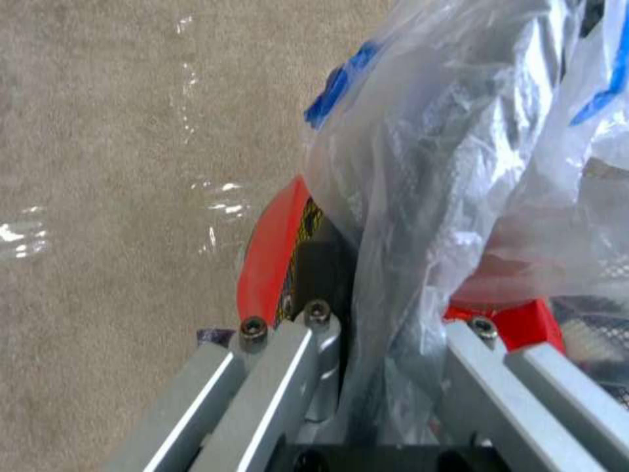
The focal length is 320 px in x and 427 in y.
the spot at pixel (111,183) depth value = 37.9cm
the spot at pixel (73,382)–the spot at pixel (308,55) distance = 44.9cm
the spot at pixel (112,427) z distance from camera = 35.4cm
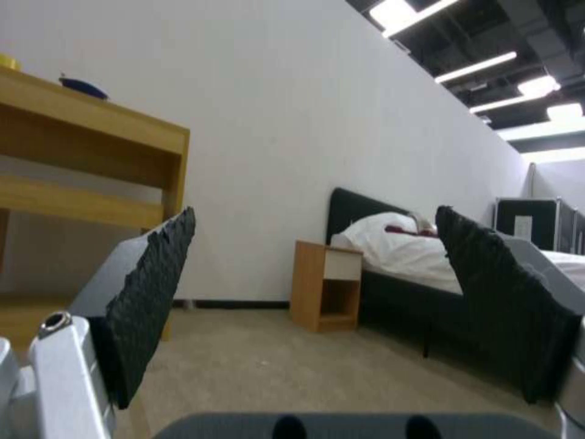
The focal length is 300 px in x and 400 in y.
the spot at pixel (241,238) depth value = 203.6cm
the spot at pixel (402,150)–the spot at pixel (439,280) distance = 152.4cm
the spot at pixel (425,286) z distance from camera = 175.5cm
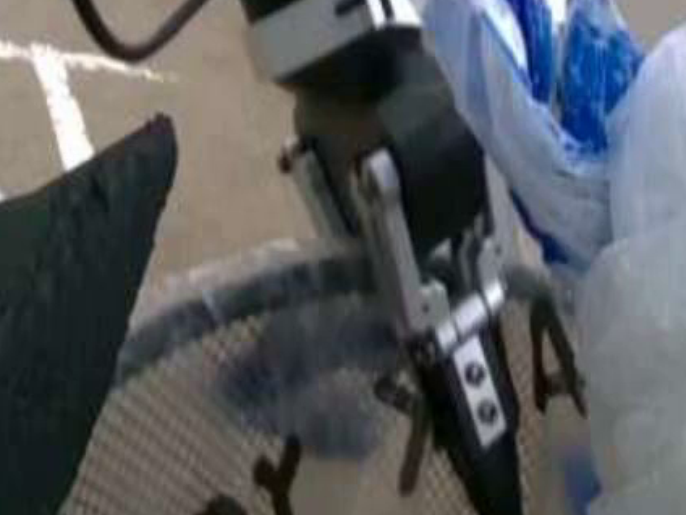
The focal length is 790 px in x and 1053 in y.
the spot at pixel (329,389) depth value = 22.8cm
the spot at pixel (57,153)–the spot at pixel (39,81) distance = 17.7cm
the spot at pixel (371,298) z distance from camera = 22.3cm
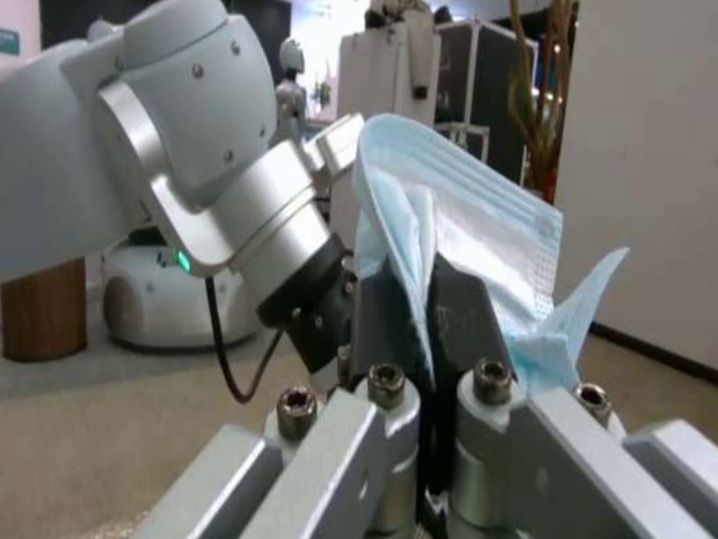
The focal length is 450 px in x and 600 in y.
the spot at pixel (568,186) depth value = 214.0cm
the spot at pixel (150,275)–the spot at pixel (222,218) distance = 128.0cm
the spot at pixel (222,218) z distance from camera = 27.3cm
